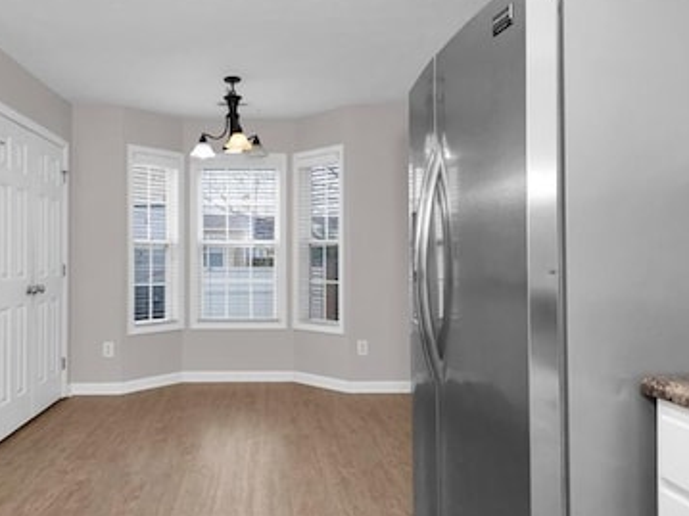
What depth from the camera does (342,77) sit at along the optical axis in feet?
15.1

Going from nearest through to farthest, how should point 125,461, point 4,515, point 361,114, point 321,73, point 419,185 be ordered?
point 419,185
point 4,515
point 125,461
point 321,73
point 361,114

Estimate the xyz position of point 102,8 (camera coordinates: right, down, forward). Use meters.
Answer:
(-1.26, -1.30, 3.15)

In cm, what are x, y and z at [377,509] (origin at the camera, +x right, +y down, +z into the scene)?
(14, 116, 296)

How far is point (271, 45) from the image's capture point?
382 centimetres

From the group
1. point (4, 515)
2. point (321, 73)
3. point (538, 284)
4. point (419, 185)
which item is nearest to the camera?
point (538, 284)

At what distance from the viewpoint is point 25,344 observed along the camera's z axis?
13.6 ft

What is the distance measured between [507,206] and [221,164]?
4618 mm

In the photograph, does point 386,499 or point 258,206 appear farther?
point 258,206

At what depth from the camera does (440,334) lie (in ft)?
6.21

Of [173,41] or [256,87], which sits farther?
[256,87]

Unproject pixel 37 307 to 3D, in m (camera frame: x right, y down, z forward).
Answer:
(-2.23, 0.36, 4.34)

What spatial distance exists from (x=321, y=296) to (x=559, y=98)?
4.45 m

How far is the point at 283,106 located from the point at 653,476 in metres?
4.44

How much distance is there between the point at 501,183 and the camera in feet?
5.02

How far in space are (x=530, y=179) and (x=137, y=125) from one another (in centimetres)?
457

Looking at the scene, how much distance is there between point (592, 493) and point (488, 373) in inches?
13.0

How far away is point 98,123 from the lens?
5155mm

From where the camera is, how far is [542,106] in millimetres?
1439

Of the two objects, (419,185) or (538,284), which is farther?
(419,185)

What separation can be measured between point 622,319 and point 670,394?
17 centimetres

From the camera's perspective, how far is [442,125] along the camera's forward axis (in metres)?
1.90

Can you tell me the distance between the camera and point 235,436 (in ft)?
13.3
